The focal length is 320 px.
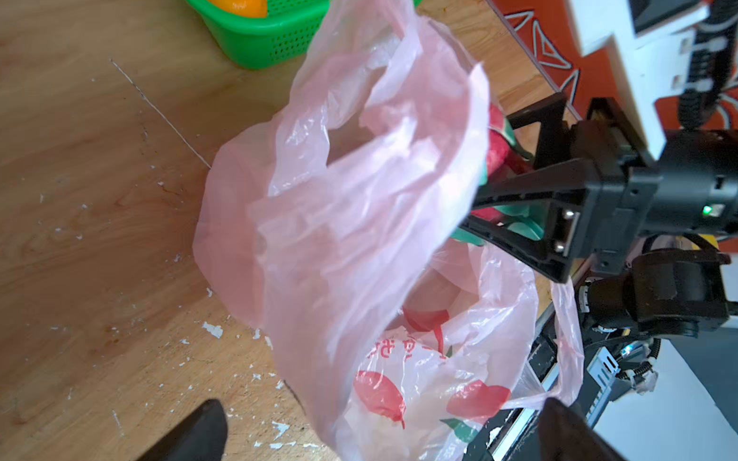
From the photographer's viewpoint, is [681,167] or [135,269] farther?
[135,269]

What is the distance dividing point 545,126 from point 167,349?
36.1 centimetres

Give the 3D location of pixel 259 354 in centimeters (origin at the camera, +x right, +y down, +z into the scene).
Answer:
(-10.5, 11.3, 31.2)

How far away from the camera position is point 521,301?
0.288 meters

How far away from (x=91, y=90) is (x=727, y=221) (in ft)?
1.728

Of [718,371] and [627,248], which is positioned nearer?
[627,248]

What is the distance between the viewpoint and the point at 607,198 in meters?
0.151

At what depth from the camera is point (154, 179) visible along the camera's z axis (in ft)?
1.087

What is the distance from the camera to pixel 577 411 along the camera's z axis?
1.282 ft

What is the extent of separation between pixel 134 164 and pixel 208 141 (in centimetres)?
7.3

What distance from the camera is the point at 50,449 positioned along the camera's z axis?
10.05 inches

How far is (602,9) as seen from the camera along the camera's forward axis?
141mm

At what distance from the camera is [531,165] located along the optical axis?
0.212m

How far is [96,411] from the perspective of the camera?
0.269 metres

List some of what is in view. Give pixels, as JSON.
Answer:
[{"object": "bag", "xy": [360, 205]}]

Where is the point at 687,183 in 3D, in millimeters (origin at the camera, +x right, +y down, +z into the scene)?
(170, -23, 163)

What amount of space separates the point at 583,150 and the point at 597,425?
39.1 cm

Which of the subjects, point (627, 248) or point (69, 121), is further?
point (69, 121)
